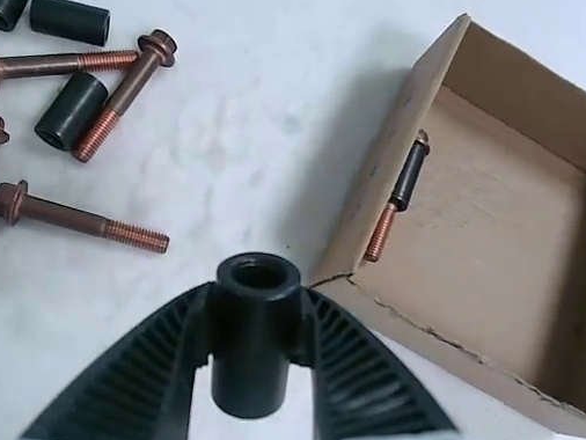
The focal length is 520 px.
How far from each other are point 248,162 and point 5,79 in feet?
0.39

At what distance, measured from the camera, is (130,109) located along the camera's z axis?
254 mm

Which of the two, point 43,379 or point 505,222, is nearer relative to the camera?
point 43,379

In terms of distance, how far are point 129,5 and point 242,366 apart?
8.55 inches

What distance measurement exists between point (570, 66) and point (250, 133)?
0.22m

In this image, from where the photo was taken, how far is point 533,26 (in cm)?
34.2

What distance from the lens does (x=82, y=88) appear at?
0.764 ft

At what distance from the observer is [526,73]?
0.28 metres

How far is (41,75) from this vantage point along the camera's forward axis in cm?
24.1

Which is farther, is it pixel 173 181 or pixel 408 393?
pixel 173 181

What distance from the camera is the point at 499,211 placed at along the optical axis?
0.30 metres

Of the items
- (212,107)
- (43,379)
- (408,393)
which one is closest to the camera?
(408,393)

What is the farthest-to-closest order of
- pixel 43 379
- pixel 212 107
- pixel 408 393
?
pixel 212 107 > pixel 43 379 > pixel 408 393

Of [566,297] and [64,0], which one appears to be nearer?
[64,0]

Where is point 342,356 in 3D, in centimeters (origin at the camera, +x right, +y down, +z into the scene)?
(1.0, 2.7, 10.4)

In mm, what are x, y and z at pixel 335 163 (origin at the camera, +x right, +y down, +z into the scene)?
(22, -30, 277)

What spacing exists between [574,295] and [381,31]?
0.602 ft

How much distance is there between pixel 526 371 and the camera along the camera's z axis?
0.899 feet

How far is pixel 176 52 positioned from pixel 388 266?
0.15 metres

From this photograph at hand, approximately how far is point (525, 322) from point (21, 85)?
27.9cm

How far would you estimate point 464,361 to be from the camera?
231mm

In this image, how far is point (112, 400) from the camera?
90 millimetres

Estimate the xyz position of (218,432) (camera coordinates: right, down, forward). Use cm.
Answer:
(-3.3, 9.2, 22.7)
